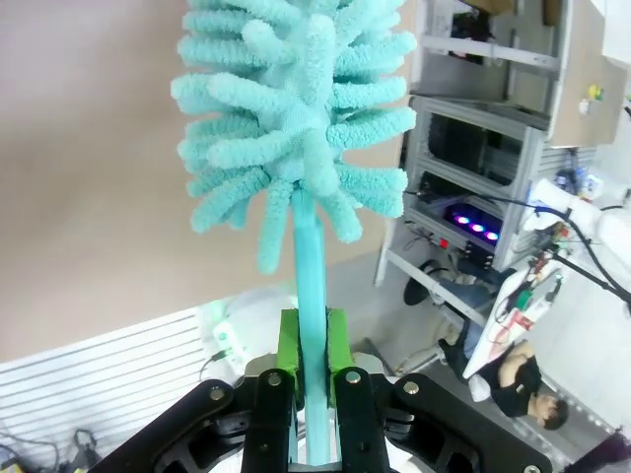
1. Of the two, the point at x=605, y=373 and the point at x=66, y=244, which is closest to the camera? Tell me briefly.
The point at x=66, y=244 is in front.
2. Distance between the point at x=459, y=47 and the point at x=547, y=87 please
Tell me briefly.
1.51 m
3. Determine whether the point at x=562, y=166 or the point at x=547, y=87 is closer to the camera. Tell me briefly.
The nearer one is the point at x=562, y=166.
